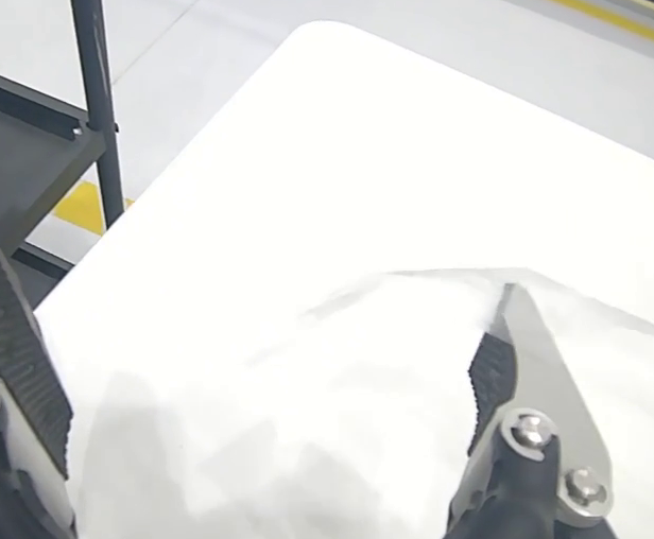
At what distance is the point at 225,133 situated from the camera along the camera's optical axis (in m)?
0.242

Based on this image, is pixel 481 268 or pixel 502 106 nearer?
pixel 481 268

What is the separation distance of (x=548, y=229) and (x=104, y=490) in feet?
0.742

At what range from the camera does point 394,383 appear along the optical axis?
198 millimetres

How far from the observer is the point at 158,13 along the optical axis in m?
1.260

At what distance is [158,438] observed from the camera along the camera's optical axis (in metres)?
0.164

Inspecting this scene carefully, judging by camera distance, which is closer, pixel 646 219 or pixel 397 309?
pixel 397 309

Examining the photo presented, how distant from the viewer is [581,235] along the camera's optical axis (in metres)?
0.265

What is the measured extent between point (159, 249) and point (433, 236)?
0.123 m

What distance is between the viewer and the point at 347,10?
1.480 m

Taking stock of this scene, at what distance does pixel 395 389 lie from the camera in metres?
0.197

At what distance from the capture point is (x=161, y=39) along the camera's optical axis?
121.2 cm

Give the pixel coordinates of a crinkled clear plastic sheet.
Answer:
(408,360)

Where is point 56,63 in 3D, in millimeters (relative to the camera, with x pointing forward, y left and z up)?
(1036, 594, 462)

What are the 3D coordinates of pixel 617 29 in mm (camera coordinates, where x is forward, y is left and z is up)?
(1850, -1000, 833)

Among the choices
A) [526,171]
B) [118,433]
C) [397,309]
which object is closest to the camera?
[118,433]

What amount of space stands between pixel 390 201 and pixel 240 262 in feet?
0.268

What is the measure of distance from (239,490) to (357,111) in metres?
0.198
